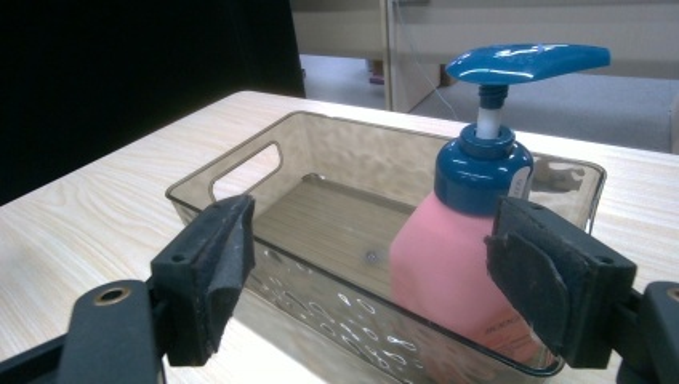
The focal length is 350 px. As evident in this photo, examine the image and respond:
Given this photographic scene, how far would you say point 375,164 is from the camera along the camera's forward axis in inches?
13.05

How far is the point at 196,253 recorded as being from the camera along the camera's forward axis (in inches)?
2.70

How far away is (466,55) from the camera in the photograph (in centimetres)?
11.8

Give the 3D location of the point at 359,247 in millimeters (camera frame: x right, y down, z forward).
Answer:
(17, 47, 294)

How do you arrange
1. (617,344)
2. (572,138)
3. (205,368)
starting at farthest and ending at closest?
1. (572,138)
2. (205,368)
3. (617,344)

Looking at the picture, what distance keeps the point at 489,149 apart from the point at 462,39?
1592mm

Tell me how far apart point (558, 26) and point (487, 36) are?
25.3cm

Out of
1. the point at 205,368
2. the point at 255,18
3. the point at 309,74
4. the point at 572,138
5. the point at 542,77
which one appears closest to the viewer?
the point at 542,77

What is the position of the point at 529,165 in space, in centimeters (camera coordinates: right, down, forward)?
(7.1, -1.0, 12.9)

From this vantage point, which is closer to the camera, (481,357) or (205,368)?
(481,357)

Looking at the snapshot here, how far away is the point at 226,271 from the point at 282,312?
18.8 centimetres

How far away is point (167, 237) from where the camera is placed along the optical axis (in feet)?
1.12

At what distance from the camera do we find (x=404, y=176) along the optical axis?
31.8 cm

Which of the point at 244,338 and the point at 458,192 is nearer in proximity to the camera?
the point at 458,192

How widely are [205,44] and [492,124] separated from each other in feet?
4.37

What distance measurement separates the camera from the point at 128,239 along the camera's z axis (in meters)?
0.35

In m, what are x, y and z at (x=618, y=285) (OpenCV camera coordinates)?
(0.052, 0.018, 0.065)

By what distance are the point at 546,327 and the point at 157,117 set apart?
123.2 centimetres

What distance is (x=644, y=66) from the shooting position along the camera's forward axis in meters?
1.23

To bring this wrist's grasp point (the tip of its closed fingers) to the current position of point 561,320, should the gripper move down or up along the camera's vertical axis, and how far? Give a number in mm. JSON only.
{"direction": "down", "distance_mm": 20}

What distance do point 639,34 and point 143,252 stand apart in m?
1.60

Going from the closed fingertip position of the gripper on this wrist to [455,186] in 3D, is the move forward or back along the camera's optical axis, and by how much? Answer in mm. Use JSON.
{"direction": "forward", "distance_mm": 24}

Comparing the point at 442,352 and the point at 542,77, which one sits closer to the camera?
the point at 542,77

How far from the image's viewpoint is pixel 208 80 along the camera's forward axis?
1284 mm

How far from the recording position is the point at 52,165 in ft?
2.79

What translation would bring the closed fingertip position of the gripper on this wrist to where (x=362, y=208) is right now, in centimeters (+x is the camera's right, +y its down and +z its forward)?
(1.4, 1.0, 22.2)

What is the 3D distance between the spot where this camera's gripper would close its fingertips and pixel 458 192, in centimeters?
4.5
